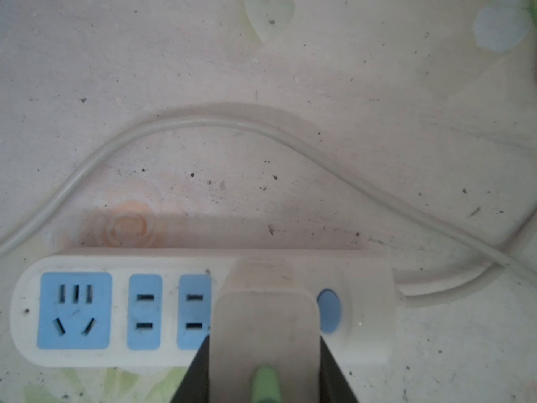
Measured against the claw, the power strip located at x=106, y=306 lies left.
Only counting the approach direction, the power strip located at x=106, y=306 is forward of the fingertip plane by 1.2 in.
